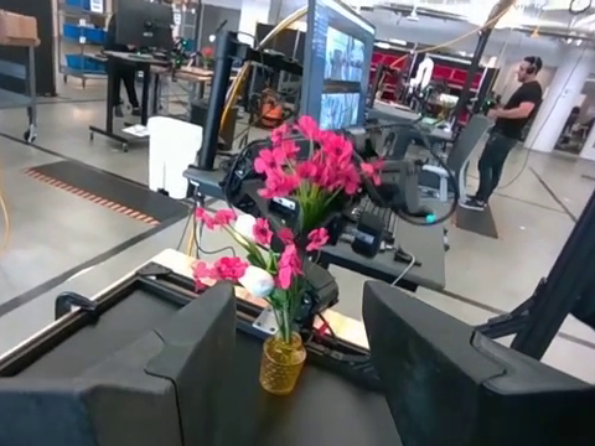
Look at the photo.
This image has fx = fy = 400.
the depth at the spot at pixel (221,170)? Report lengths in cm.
122.4 cm
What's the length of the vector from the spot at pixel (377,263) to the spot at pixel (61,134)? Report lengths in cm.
434.5 cm
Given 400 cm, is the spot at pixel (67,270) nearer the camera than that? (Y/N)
Y
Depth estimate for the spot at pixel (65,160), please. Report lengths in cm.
360.6 cm
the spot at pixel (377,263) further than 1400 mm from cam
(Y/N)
N
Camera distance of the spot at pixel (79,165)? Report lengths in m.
3.563 m
